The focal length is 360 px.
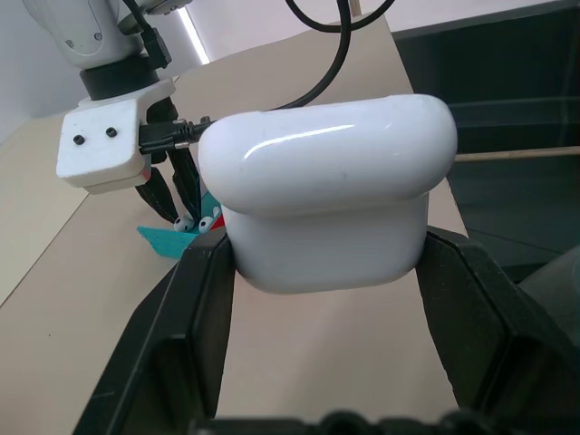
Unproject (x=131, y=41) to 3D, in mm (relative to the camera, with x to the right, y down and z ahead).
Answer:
(-101, -114, 227)

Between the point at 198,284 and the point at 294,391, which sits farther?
the point at 294,391

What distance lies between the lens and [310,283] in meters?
0.090

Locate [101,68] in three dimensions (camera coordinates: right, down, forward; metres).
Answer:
(-0.119, -0.095, 0.224)

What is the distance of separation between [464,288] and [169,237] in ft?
0.759

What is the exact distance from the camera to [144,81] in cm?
23.9

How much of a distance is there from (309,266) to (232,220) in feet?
0.071

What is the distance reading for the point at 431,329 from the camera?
0.086 meters

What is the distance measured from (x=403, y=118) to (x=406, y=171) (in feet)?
0.035

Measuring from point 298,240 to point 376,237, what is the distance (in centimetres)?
1.8

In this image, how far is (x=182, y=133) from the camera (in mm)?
207

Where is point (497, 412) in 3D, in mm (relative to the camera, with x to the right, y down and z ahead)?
(38, 36, 65)

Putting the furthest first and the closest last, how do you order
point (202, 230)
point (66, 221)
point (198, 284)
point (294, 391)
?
point (66, 221) > point (202, 230) > point (294, 391) > point (198, 284)

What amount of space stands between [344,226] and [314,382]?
0.406 feet

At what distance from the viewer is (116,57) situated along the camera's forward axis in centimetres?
22.2

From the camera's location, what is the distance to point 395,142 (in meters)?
0.067

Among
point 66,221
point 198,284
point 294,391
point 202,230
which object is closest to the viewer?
point 198,284

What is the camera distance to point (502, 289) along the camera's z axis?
0.213 feet

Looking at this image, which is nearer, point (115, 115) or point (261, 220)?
point (261, 220)

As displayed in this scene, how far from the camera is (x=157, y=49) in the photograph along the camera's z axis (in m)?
0.230

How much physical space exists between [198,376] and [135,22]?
0.749 feet

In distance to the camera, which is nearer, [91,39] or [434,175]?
[434,175]

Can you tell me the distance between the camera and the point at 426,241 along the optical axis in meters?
0.090
